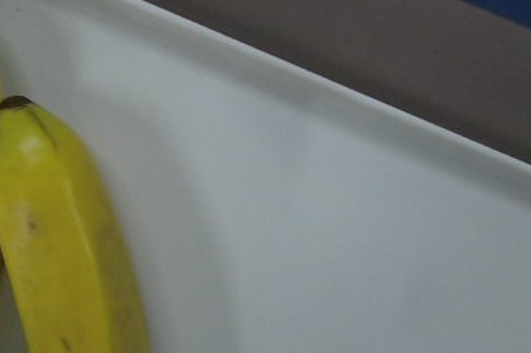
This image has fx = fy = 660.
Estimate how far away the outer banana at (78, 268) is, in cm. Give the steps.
True span ≈ 3.7 cm
Endpoints: (12, 282), (128, 258)
Span in the image = √((128 − 12)² + (282 − 258)²) = 118 px
Depth = focal length × true span ÷ span in the image = 660 × 3.7 ÷ 118 = 20.7 cm
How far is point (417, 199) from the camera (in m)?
0.232
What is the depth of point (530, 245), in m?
0.230
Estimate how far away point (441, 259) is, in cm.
23.1
